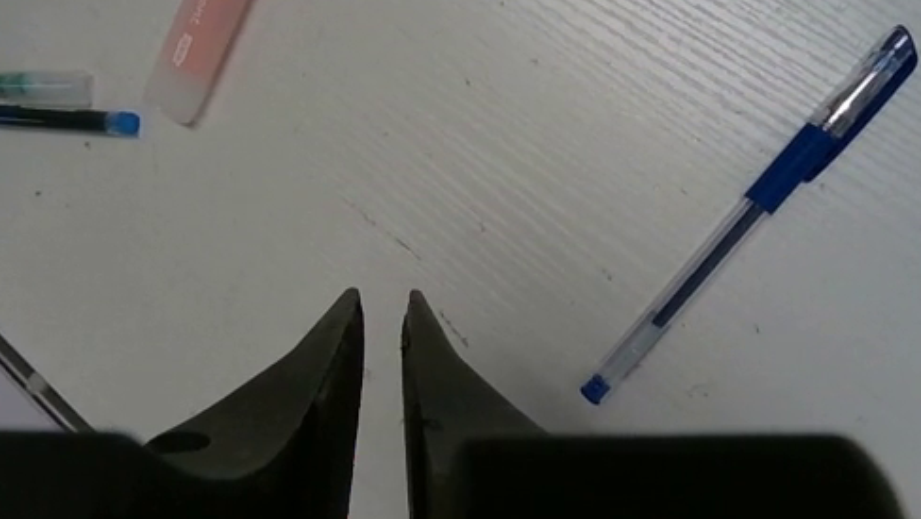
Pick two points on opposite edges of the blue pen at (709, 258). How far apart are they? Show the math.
Physical size ≈ 14.9 cm
Opposite edges: (583, 395), (912, 41)
Size in the image = √((912 − 583)² + (395 − 41)²) = 483 px
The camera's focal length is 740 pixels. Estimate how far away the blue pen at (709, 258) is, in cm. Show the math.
Depth = focal length × physical size / size in the image = 740 × 14.9 / 483 = 22.8 cm
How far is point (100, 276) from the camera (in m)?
0.321
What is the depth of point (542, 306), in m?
0.261
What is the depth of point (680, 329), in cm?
24.6
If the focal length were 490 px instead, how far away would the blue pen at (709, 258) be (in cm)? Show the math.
Depth = focal length × physical size / size in the image = 490 × 14.9 / 483 = 15.1 cm
